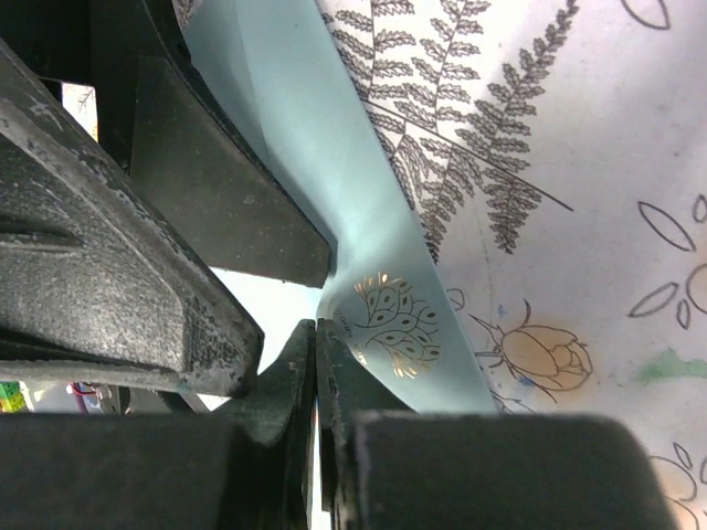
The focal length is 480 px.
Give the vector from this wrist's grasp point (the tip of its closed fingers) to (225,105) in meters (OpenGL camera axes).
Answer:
(-0.030, 0.072, -0.003)

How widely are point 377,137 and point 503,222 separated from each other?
1.45 inches

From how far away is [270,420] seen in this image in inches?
2.89

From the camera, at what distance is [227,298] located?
7.7 cm

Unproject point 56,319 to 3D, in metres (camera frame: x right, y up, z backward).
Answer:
(-0.050, -0.009, -0.077)

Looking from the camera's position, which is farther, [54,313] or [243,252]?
[243,252]

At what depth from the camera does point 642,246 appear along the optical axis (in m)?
0.088

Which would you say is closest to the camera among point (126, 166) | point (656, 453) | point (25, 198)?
point (25, 198)

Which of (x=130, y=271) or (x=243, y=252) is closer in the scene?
(x=130, y=271)

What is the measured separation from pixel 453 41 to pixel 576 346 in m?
0.067

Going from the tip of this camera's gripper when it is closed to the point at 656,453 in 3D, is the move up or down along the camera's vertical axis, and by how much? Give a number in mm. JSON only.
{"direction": "down", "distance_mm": 18}

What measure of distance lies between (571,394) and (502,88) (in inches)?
2.60

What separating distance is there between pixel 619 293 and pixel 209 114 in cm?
11.0

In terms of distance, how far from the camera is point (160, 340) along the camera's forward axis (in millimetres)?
77

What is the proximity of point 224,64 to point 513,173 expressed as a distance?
0.097 m

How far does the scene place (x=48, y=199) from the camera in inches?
2.81

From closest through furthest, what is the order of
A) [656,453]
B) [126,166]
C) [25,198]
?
[25,198]
[656,453]
[126,166]

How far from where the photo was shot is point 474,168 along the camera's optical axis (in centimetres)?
10.4

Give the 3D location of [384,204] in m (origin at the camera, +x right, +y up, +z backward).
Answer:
(0.008, 0.015, -0.122)

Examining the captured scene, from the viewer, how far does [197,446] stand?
1.24 inches

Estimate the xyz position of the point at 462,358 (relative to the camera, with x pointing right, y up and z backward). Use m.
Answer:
(0.027, -0.024, -0.122)

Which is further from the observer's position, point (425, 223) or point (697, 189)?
point (425, 223)

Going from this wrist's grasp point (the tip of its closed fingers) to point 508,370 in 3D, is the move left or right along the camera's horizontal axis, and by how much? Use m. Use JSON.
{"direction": "right", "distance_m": 0.048}

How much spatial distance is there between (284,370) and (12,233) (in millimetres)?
55

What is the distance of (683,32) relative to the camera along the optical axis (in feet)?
0.246

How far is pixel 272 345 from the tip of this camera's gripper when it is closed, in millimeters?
35

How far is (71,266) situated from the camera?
0.074m
